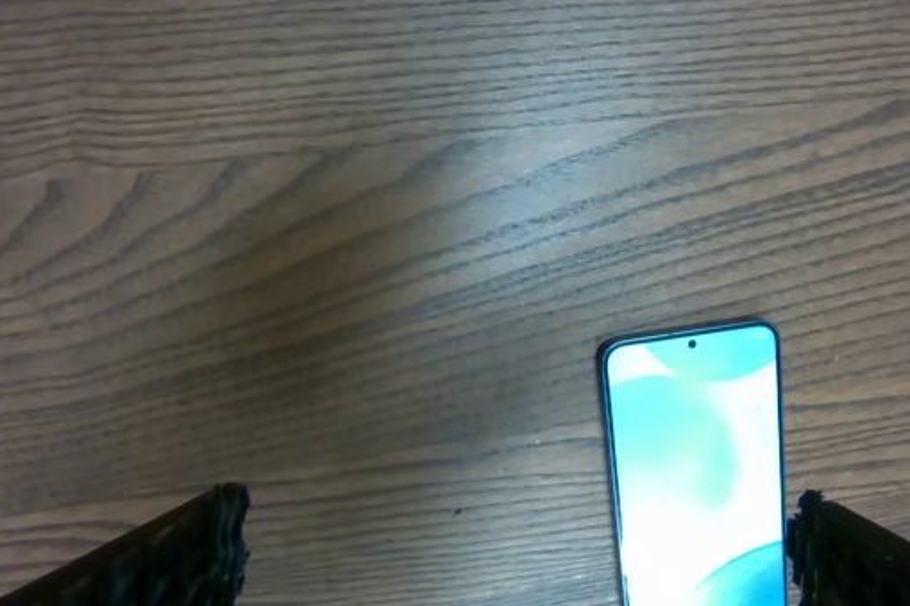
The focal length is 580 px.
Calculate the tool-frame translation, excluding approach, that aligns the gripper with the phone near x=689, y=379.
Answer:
6.8 centimetres right, then 5.4 centimetres down
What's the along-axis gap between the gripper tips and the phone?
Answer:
13.2 centimetres
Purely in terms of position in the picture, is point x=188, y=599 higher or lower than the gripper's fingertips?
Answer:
lower
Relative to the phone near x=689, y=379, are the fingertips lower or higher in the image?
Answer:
lower
